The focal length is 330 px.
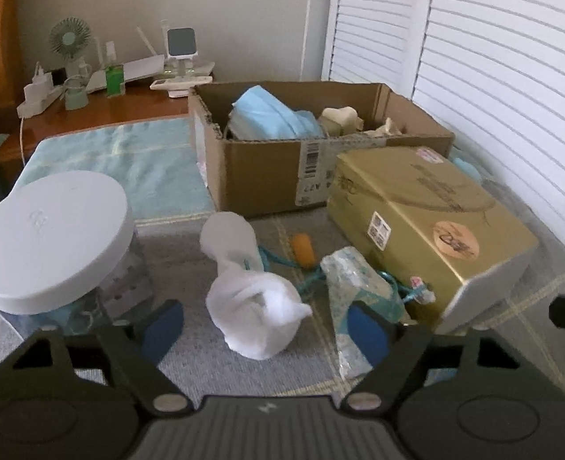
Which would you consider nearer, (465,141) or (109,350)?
(109,350)

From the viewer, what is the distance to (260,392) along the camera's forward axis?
0.508 feet

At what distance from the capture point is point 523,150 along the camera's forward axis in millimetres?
327

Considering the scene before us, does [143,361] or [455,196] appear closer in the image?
[143,361]

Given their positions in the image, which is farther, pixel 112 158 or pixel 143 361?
pixel 112 158

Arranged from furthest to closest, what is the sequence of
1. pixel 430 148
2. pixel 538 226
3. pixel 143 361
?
pixel 538 226 > pixel 430 148 > pixel 143 361

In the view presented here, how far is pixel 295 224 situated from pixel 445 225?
11.8cm

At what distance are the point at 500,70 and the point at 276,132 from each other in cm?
33.2

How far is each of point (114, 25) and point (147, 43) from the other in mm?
116

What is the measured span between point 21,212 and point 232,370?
5.70 inches

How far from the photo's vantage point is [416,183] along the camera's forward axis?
204mm

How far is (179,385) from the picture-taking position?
0.501 ft

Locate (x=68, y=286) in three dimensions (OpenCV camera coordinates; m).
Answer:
(-0.088, 0.023, 0.114)

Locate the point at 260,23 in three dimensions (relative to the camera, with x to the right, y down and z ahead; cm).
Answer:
(-5.6, -58.9, 81.1)

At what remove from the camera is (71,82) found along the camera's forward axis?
0.558 m

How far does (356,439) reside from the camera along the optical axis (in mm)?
49

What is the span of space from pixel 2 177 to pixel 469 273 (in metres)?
0.735

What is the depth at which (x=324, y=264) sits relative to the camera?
0.659 ft

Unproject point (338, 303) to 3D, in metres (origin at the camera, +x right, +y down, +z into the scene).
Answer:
(0.032, 0.042, 0.185)

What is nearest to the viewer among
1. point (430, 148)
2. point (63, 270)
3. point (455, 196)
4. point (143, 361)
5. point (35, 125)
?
point (143, 361)

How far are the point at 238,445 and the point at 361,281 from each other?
0.148 meters

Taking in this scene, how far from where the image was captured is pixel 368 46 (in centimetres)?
67.2

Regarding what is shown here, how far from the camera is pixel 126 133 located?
0.362 metres
